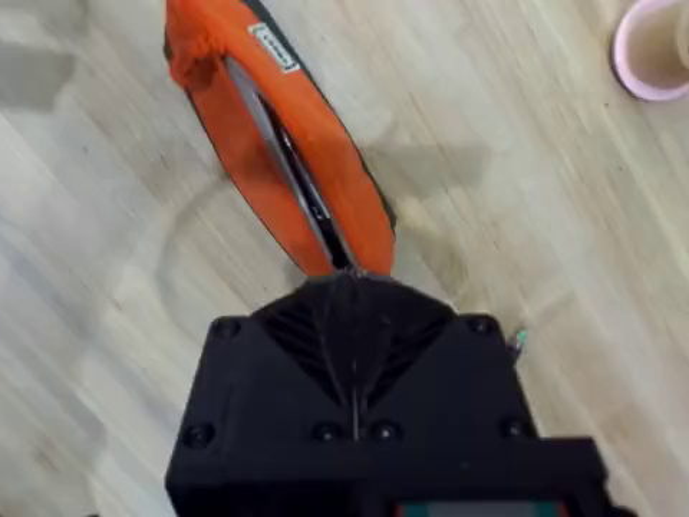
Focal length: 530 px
If you stretched a string from point (x=12, y=204) straight to point (x=111, y=217), how long would it be in mm?

68

Now find how far point (x=454, y=49) is from point (x=675, y=445). [mm]

416

Camera distance of point (x=111, y=217) in mm?

391

How far does the camera sit from point (x=38, y=40) in mm?

363

Depth to point (x=25, y=155), please. [mm]

376

Along the viewing direction, how far away is point (x=454, y=49) in mm?

397

